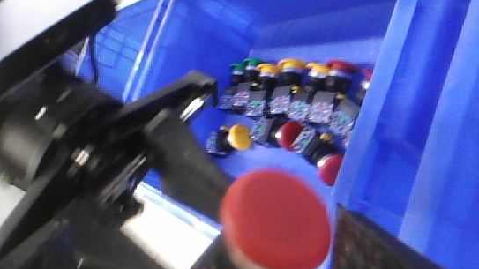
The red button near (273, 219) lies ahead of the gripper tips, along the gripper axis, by 2 centimeters.
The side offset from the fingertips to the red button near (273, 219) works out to 2 centimeters to the right.
